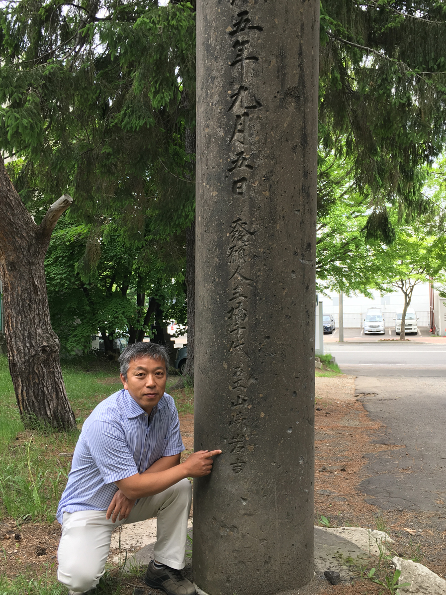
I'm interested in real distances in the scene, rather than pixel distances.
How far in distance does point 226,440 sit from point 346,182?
48.4 ft

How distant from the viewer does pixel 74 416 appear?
308 inches

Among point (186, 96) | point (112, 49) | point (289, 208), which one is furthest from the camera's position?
point (186, 96)

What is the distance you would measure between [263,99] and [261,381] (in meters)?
1.43

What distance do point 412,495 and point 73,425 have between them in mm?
4061

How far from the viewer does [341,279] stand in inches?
764

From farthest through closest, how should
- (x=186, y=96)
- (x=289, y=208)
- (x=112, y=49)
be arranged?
(x=186, y=96)
(x=112, y=49)
(x=289, y=208)

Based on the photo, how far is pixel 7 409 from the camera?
883 cm

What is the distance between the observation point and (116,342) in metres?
20.0

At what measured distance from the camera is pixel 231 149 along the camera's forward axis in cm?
289

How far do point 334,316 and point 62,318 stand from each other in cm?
3361

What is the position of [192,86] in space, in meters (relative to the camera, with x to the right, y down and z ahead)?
(-0.39, -2.69, 7.18)

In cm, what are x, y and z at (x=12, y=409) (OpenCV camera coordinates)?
(-325, 173, 875)

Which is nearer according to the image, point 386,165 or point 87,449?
point 87,449

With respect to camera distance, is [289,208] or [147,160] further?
[147,160]

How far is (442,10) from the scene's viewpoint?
309 inches

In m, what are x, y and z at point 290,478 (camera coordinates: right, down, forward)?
(0.34, 0.93, 2.88)

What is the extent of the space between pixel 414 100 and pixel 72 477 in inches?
267

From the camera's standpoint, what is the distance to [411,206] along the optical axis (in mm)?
10657

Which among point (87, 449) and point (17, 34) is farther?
point (17, 34)

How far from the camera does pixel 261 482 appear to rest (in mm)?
2839

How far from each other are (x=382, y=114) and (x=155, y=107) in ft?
11.3

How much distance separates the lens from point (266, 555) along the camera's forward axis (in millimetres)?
2860
